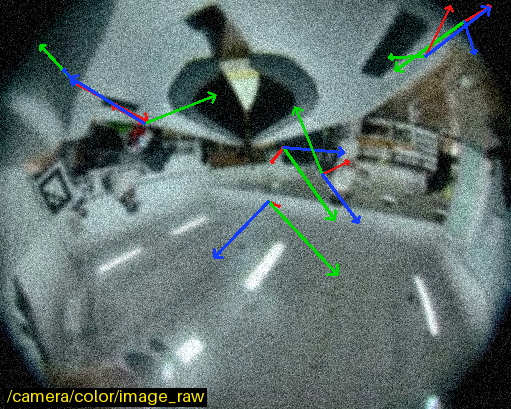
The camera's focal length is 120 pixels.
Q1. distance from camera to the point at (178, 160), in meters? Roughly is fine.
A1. Looks like 3.9 m.

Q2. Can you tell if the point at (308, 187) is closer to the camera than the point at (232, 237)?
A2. no

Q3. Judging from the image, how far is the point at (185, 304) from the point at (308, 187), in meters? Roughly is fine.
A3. approx 5.4 m

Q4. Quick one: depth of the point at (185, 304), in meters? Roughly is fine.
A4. 1.7 m, roughly.

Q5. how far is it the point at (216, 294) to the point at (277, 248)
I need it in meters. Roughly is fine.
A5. Approximately 1.6 m.

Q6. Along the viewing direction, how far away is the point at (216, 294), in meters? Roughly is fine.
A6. I'd say 2.1 m.

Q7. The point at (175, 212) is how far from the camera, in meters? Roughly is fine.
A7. Its depth is about 4.0 m.

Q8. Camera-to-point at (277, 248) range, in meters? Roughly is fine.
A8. Around 2.3 m.

